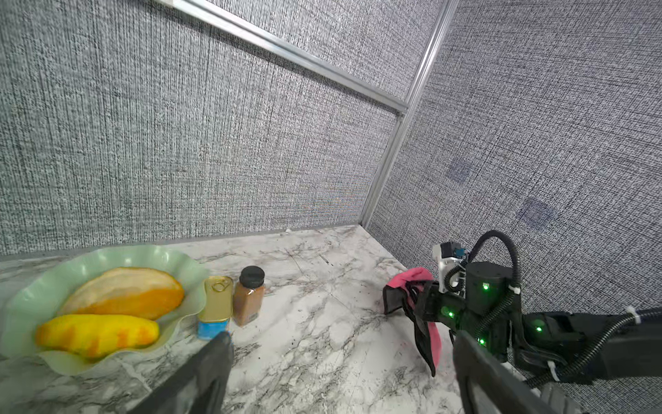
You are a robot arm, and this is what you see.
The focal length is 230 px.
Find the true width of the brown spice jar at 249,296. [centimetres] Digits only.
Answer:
5.2
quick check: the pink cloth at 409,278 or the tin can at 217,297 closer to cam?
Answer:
tin can
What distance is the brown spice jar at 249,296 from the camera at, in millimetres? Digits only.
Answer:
414
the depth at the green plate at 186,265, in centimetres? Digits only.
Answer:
45.5
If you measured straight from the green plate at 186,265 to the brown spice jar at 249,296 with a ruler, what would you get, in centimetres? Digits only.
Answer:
15.2
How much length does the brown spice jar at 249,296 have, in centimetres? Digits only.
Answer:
11.2
